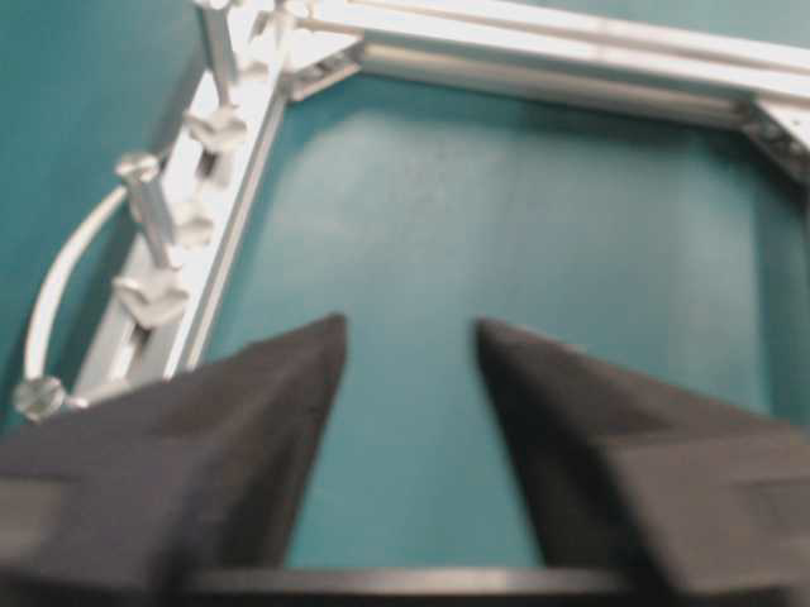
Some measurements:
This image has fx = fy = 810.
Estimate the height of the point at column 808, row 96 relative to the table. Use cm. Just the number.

2.9

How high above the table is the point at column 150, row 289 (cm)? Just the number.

3.4

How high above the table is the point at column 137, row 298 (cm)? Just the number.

3.4

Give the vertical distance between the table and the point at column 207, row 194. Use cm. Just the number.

2.8

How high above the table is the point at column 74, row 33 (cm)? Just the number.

0.0

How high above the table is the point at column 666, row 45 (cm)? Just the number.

3.4

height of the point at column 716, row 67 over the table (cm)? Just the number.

3.0

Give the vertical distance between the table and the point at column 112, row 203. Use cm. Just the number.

0.0

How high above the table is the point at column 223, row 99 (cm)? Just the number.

3.5

